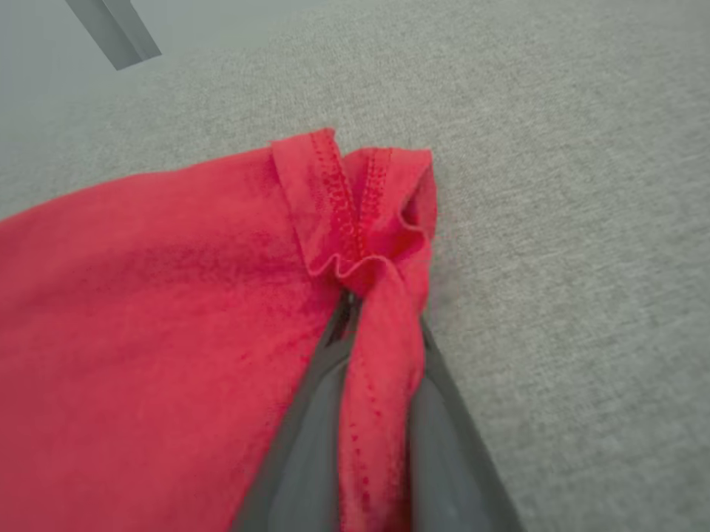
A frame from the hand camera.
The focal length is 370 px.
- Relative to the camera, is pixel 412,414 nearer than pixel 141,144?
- yep
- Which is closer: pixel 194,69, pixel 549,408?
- Pixel 549,408 is nearer the lens.
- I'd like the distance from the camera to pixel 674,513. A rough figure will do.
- Roughly 7 cm from the viewpoint.
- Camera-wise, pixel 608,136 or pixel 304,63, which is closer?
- That's pixel 608,136.
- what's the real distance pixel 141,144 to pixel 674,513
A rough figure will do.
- roughly 22 cm
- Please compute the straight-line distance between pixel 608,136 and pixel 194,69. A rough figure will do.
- 21 cm
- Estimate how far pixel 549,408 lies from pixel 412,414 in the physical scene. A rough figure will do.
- Around 4 cm, point to point.
